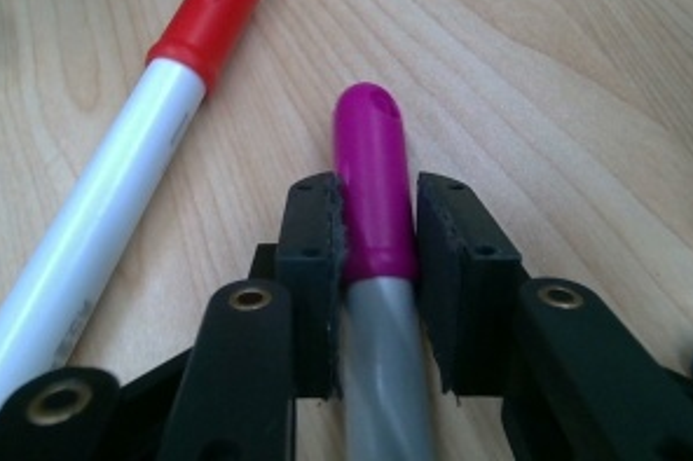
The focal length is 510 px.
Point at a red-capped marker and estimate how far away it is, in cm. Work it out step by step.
Position in the image: (120, 181)
Edge pixels: (72, 194), (132, 230)
Size in pixels = √((132 − 72)² + (230 − 194)²) = 70 px
True size ≈ 1.4 cm
Distance = focal length × true size ÷ size in pixels = 510 × 1.4 ÷ 70 = 10.2 cm
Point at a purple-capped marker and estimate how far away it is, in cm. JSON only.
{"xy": [375, 181], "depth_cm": 9.0}
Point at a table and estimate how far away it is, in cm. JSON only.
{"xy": [565, 76], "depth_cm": 13.7}
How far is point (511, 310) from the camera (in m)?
0.07
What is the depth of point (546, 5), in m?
0.15
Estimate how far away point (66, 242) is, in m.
0.10
